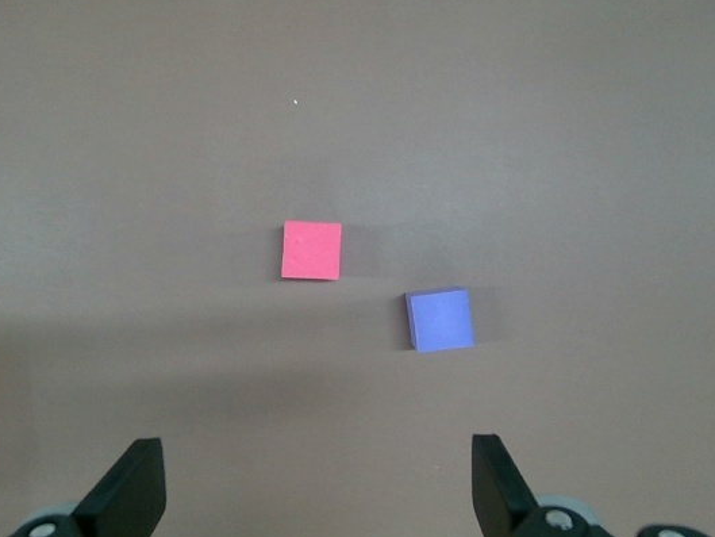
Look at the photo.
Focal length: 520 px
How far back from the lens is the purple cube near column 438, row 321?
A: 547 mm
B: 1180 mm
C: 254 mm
A: 547 mm
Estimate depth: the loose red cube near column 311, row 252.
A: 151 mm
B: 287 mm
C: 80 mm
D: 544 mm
D: 544 mm
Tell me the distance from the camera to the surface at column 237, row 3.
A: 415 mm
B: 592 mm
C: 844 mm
B: 592 mm
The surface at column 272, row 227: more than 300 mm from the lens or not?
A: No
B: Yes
B: Yes
